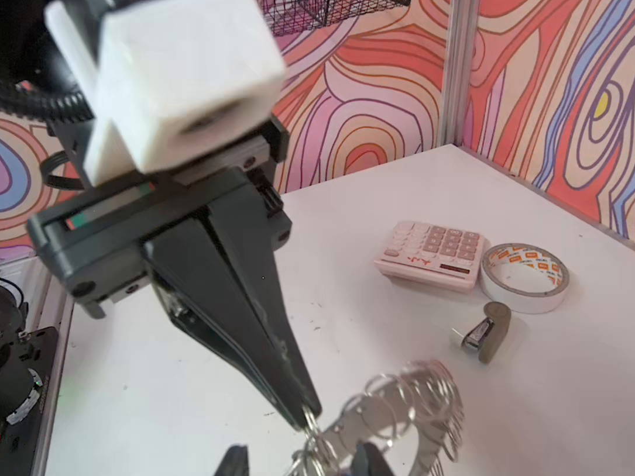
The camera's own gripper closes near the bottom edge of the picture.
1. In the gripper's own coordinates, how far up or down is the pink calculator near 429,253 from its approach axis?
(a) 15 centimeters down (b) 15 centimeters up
a
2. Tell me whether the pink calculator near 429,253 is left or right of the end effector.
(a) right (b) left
a
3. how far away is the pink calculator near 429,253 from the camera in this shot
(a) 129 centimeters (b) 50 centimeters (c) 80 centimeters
b
